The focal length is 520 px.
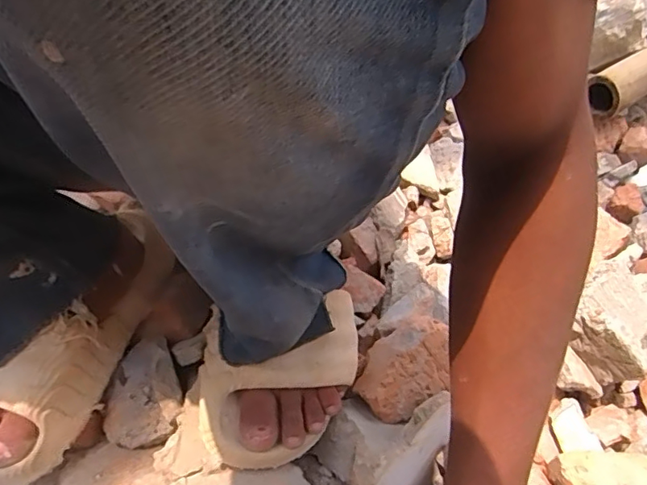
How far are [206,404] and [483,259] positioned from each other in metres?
0.257

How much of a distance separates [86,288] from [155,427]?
13.4 centimetres

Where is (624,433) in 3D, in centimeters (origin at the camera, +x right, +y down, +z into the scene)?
(26.5, 16.8, 40.9)

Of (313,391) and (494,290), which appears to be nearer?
(494,290)

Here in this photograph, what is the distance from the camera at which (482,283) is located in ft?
0.921

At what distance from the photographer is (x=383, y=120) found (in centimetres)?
15.4

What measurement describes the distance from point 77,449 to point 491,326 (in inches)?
15.35

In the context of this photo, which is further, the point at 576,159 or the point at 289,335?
the point at 289,335

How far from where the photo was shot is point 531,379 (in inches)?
10.74

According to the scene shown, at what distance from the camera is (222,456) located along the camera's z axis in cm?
39.9

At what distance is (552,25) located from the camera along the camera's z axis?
0.624 feet

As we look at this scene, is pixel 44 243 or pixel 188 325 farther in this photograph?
pixel 188 325

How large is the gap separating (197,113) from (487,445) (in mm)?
237

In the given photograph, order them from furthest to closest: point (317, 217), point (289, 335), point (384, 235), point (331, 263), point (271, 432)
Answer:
point (384, 235) > point (331, 263) > point (271, 432) > point (289, 335) > point (317, 217)

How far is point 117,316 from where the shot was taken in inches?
19.97

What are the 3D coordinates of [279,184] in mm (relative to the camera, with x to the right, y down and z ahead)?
(-11, -16, 159)

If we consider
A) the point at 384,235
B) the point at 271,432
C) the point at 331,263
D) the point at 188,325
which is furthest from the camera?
the point at 384,235

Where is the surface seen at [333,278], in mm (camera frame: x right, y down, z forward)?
(11, 33, 455)

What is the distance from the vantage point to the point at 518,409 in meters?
0.274

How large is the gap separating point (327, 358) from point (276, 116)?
0.328 m

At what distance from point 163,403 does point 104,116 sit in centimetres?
39.8

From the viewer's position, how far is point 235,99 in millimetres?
118

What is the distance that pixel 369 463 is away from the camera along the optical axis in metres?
0.393
